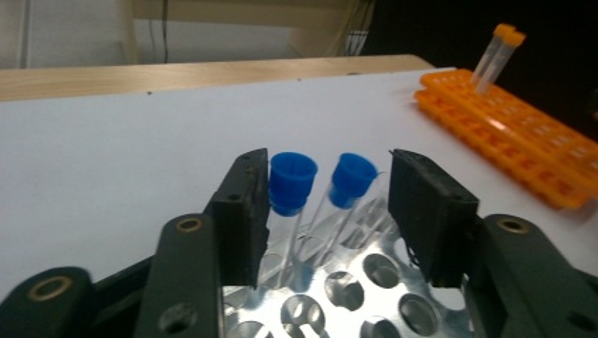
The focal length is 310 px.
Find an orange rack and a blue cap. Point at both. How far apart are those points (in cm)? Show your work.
Orange rack: at (540, 151), depth ≈ 34.0 cm
Blue cap: at (294, 168), depth ≈ 9.8 cm
Gap in the image plane ≈ 27.4 cm
Depth gap = 34.0 - 9.8 = 24.2 cm
Total distance = √(gap in the image plane² + depth gap²) = √(27.4² + 24.2²) = 36.6 cm
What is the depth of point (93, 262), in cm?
18.9
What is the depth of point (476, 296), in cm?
7.1
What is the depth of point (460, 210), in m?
0.07
